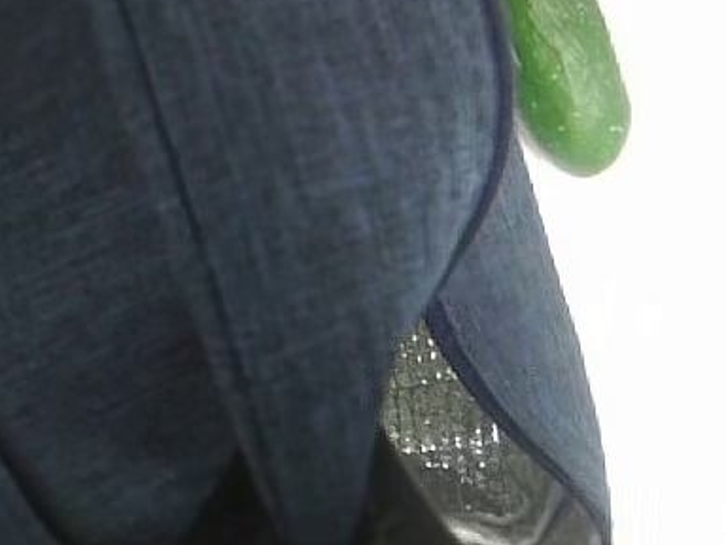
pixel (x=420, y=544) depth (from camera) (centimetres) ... 8.8
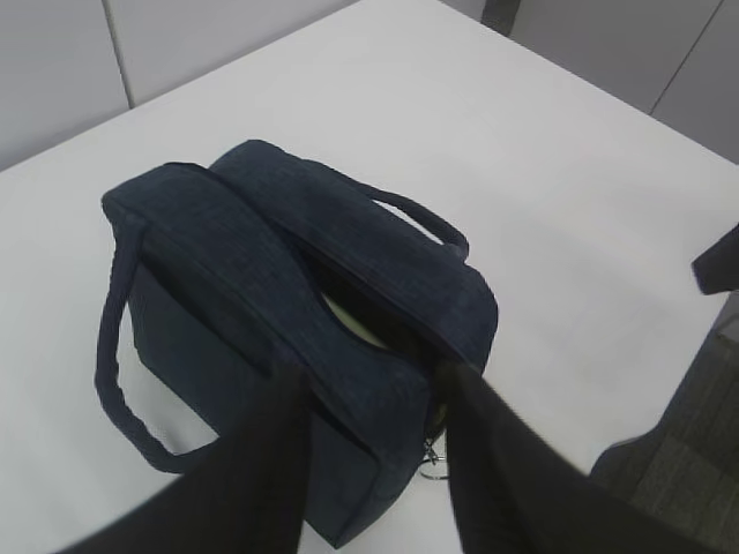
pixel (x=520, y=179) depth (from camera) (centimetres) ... 60.9
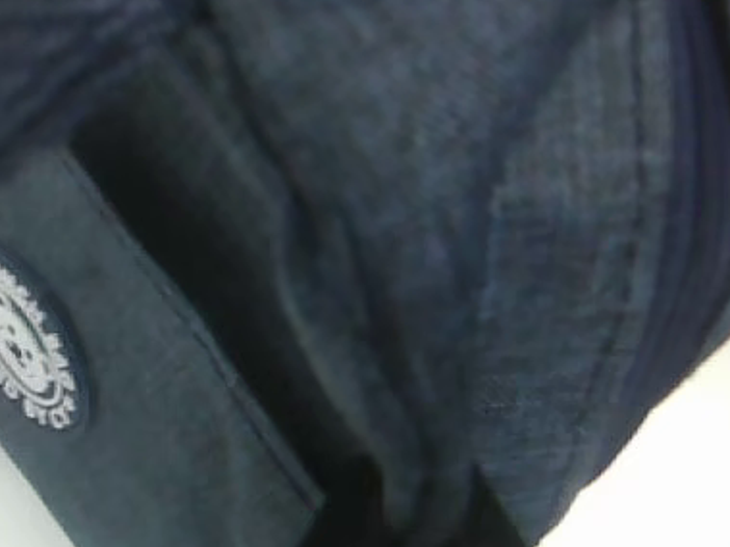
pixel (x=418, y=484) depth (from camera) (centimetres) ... 10.5
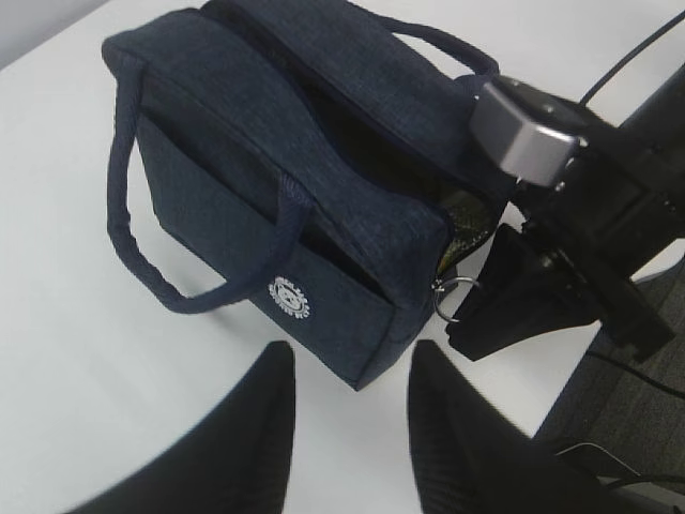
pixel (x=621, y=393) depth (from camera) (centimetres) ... 101.4
